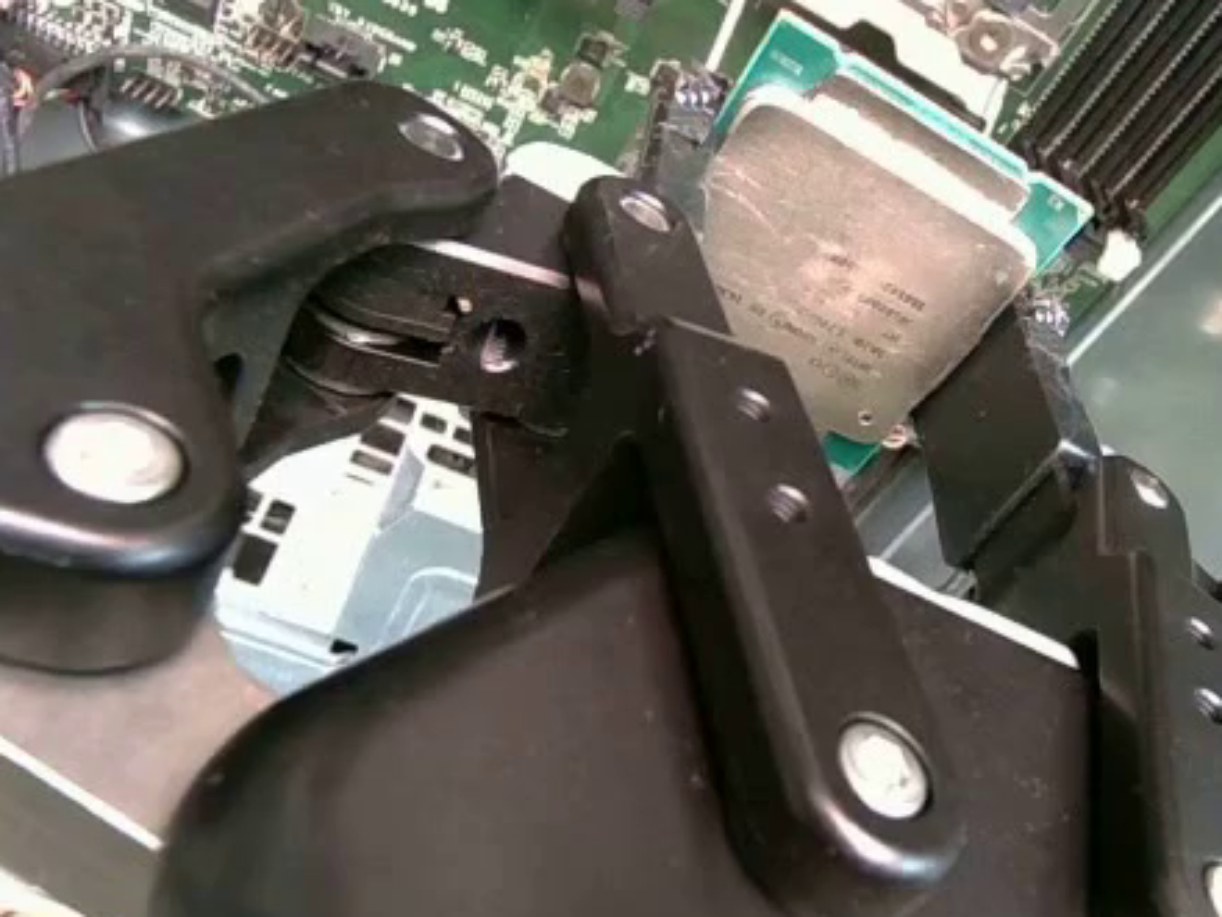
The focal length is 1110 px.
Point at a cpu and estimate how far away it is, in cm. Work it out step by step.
Position in the image: (867, 240)
Opposite edges: (706, 165), (976, 342)
Span in the image = √((976 - 706)² + (342 - 165)²) = 323 px
Actual span ≈ 4.6 cm
Distance from the camera = focal length × actual span / span in the image = 1110 × 4.6 / 323 = 15.8 cm
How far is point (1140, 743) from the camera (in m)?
0.088
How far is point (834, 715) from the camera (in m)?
0.070
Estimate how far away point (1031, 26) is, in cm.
23.1
